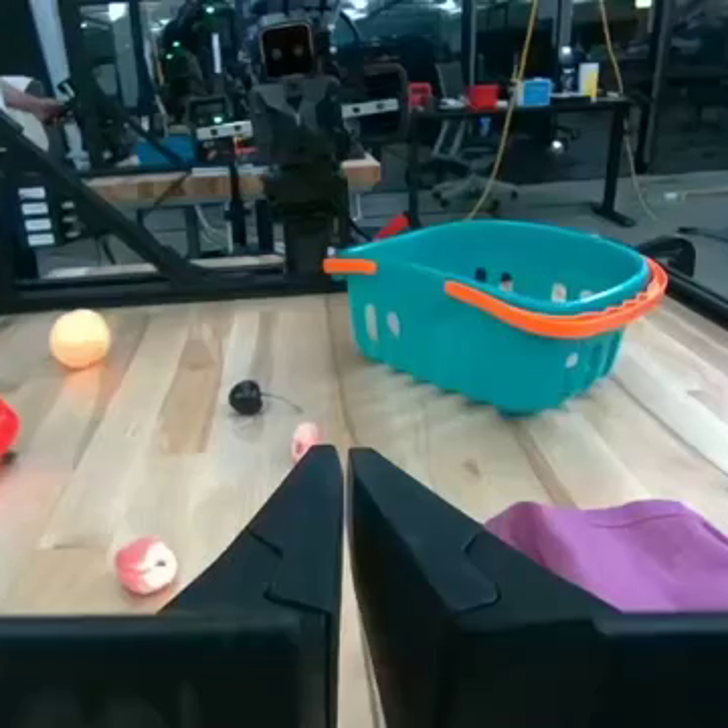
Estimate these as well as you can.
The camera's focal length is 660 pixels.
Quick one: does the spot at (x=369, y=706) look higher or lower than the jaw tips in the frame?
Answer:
lower
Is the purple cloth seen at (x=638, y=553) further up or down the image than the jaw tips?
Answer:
down
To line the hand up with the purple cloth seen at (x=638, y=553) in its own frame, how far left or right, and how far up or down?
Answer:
right by 6.0 inches, then down by 5.6 inches
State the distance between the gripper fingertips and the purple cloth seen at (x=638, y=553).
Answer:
10.6 inches
